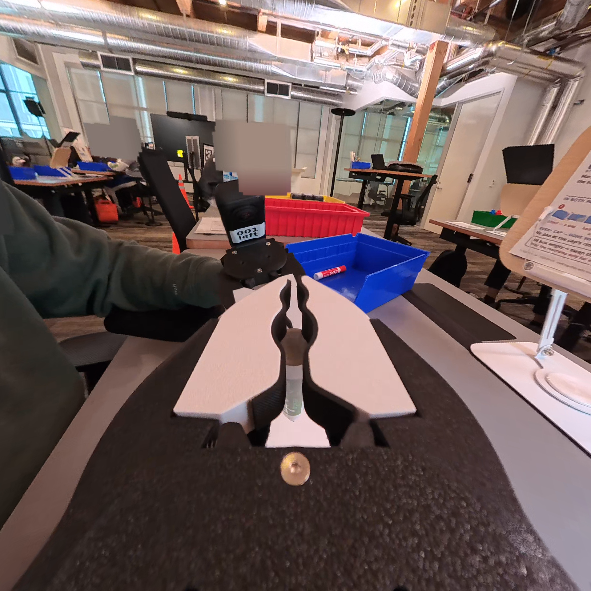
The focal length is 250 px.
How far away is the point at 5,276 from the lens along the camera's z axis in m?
0.280

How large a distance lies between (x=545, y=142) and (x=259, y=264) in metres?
5.746

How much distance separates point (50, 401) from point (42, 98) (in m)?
7.444

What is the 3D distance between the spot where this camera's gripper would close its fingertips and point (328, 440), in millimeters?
202

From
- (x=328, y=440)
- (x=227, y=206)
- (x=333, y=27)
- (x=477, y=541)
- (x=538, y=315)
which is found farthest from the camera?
(x=333, y=27)

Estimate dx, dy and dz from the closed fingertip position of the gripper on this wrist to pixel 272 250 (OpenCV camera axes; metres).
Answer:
(-0.027, -0.045, 0.146)

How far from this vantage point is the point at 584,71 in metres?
3.370

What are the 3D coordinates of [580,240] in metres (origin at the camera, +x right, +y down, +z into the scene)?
(0.369, -0.071, 0.321)

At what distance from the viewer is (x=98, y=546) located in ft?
0.132

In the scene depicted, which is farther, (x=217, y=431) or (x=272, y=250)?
(x=272, y=250)

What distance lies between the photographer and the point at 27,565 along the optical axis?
16.8cm

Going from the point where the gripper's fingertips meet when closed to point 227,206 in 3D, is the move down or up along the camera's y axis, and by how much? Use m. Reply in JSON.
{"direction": "up", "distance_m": 0.072}

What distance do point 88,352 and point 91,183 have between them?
3.981m

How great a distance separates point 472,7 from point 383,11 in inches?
56.94

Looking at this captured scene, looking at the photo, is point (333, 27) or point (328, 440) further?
point (333, 27)

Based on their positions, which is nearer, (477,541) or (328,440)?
(477,541)

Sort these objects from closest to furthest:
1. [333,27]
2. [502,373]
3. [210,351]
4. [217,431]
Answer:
[217,431], [210,351], [502,373], [333,27]

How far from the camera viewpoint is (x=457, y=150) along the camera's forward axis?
4917mm

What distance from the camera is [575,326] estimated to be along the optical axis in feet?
4.853

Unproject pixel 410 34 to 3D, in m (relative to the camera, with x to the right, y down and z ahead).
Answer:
(1.444, -3.275, 3.105)

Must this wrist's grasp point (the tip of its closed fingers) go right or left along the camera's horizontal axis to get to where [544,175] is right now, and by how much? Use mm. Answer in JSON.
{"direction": "right", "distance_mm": 1528}

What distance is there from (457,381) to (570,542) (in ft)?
0.571

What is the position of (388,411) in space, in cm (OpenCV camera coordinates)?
(2.4, 3.0, 6.4)

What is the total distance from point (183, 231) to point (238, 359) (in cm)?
109.7

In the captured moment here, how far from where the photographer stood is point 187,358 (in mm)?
79

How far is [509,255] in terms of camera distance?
396 mm

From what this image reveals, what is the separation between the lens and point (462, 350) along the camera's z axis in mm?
427
